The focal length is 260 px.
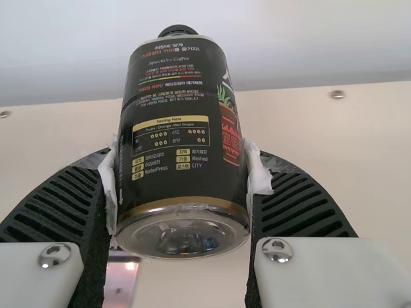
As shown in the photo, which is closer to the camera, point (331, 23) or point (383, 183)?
point (383, 183)

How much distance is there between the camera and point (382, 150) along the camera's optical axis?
0.791ft

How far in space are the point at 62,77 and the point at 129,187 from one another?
0.362m

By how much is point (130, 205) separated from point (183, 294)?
125mm

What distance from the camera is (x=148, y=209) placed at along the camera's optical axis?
0.088 m

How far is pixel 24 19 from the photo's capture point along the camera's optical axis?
12.78 inches

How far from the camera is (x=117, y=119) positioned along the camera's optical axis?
0.320m

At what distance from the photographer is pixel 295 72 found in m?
0.350

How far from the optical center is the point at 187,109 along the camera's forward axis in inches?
4.11

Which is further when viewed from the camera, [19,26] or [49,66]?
[49,66]

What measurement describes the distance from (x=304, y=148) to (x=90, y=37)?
296 millimetres

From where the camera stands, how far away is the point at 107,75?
0.374 metres

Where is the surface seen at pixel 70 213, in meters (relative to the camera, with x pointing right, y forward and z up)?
(-0.042, 0.080, -0.018)

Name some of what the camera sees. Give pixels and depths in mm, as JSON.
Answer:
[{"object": "bottle", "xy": [179, 129], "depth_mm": 100}]

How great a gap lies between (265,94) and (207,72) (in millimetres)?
218

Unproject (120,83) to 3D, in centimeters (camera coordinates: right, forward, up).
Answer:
(-12.5, 38.2, 10.3)

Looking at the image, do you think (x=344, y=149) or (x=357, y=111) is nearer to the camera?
(x=344, y=149)

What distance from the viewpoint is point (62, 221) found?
7.7 cm
